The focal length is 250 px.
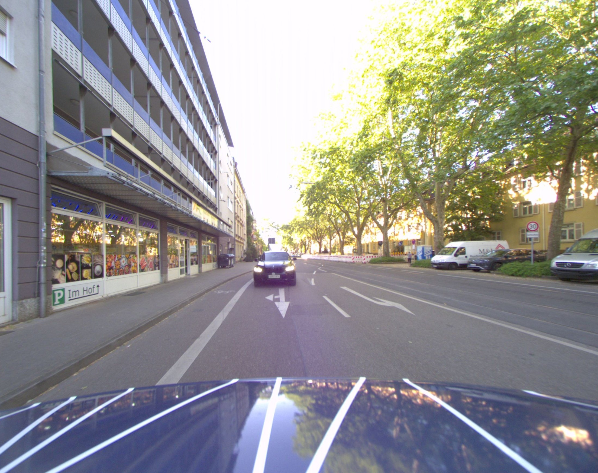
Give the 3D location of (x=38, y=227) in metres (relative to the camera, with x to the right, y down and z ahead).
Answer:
(-5.52, -0.19, 4.80)

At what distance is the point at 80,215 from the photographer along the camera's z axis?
7.44m

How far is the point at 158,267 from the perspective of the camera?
424 inches

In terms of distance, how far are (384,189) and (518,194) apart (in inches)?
565

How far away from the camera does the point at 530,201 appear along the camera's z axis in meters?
29.0

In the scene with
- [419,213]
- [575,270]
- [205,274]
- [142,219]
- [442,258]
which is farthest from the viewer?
[419,213]

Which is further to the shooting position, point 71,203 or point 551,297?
point 551,297

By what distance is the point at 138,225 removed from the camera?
9.34 m

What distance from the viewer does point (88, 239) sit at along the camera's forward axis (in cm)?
2109

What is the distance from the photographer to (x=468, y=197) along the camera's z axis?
1220 inches

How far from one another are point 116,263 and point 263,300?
509cm

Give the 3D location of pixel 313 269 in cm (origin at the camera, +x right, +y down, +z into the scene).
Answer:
(118, 312, 2282)

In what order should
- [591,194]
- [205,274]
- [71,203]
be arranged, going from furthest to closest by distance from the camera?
1. [591,194]
2. [205,274]
3. [71,203]

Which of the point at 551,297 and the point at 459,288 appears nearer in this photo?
the point at 551,297

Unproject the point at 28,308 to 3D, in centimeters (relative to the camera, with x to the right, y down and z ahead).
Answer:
(-559, 147, 454)

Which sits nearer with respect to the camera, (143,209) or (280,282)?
(143,209)

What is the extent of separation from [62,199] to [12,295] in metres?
2.68

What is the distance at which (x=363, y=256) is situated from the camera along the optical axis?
38.7 metres

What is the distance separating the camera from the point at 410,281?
13.4m

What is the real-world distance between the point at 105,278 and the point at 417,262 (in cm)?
2539

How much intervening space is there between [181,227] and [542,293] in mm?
16406

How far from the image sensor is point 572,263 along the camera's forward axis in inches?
481

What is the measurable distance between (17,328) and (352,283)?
12030mm
